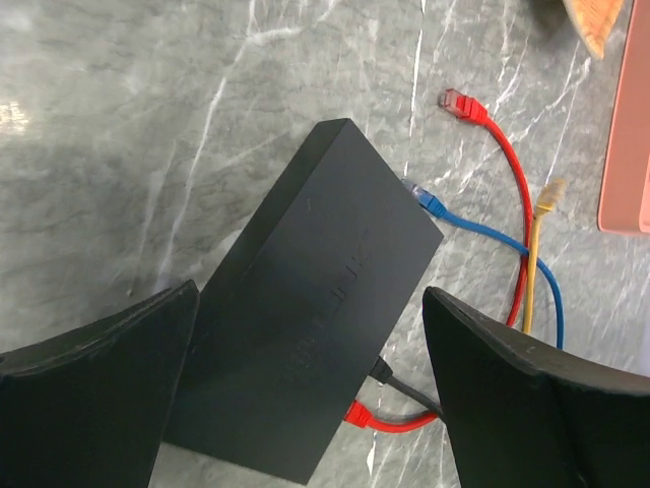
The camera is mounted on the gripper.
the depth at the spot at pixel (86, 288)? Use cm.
Roughly 15.3 cm
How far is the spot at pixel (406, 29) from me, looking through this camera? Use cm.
Roughly 22.9 cm
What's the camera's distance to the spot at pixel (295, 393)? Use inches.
Roughly 7.5 in
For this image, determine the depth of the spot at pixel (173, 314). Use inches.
Roughly 5.0 in
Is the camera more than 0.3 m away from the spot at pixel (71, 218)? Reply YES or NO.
NO
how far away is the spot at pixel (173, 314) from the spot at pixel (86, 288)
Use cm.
Roughly 5.1 cm
